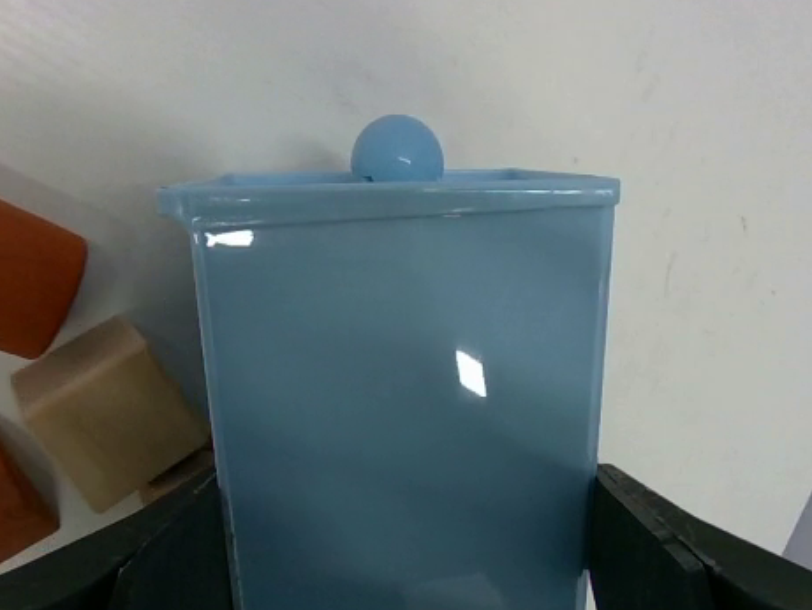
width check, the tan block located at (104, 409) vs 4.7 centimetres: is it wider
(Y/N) N
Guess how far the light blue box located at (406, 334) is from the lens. about 11.5 centimetres
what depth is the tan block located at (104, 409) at about 14.7 centimetres
